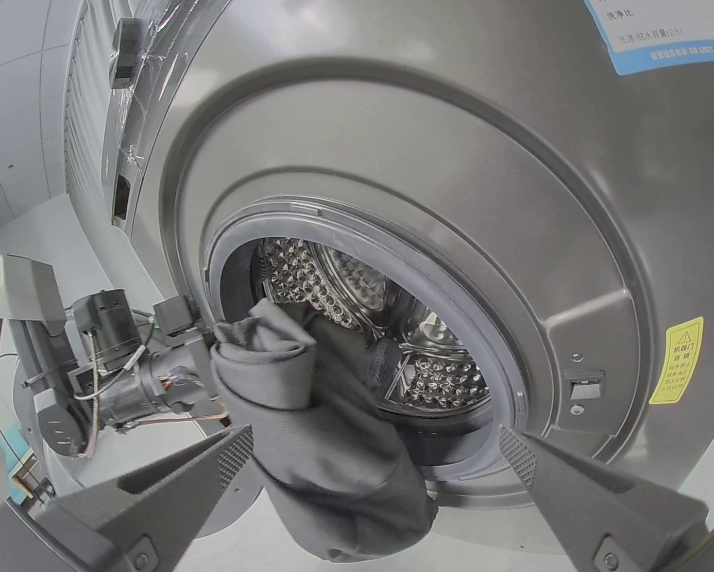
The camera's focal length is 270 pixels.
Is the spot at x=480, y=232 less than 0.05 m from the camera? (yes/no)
no
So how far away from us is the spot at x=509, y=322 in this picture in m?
0.121
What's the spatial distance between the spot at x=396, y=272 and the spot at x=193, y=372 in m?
0.199
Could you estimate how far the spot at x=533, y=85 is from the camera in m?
0.063
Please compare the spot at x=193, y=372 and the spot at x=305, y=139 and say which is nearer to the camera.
spot at x=305, y=139
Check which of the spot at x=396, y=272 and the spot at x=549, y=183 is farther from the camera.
spot at x=396, y=272
